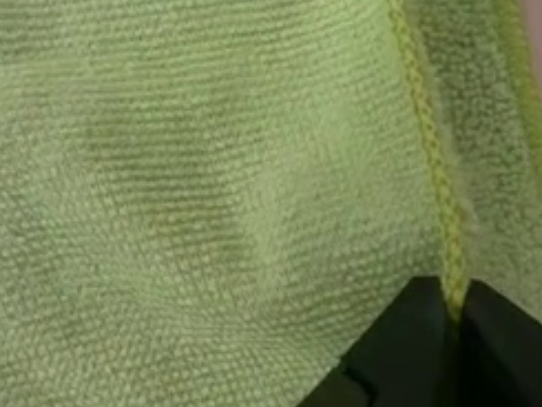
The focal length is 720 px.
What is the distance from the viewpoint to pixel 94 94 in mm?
124

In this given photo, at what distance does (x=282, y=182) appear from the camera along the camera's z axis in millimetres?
123

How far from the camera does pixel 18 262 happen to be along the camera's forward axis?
0.120m

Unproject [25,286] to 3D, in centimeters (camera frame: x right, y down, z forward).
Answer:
(-3.8, 1.3, 12.0)

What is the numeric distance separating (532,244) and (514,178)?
0.51 inches

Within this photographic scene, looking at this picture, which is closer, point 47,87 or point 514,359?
point 514,359

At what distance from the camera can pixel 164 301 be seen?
0.397ft

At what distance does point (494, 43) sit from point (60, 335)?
9.0 cm

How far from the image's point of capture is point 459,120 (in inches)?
4.90

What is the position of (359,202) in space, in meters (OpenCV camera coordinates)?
(0.015, 0.000, 0.118)

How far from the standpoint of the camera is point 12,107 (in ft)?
0.399

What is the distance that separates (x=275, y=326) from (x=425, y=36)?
0.056 metres

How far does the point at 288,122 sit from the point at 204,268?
29 millimetres

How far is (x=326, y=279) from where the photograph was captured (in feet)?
0.383

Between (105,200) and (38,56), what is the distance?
2.6cm

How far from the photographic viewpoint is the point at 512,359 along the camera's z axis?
0.074 meters

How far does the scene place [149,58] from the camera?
12.6 centimetres

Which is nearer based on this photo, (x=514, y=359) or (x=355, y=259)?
(x=514, y=359)

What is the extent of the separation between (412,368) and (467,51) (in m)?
0.073

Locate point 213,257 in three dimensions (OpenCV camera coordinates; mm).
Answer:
(-9, 9, 122)
